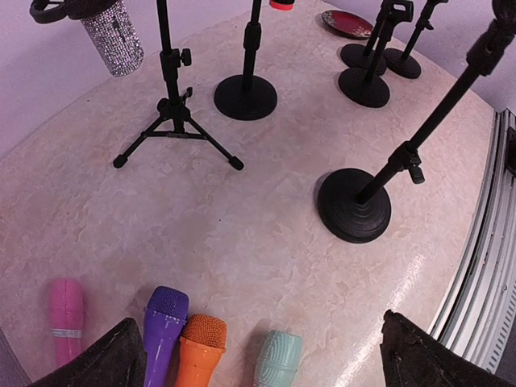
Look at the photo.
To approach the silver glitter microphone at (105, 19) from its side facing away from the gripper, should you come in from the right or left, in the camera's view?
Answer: left
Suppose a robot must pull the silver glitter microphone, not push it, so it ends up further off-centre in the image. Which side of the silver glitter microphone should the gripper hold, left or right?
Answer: left
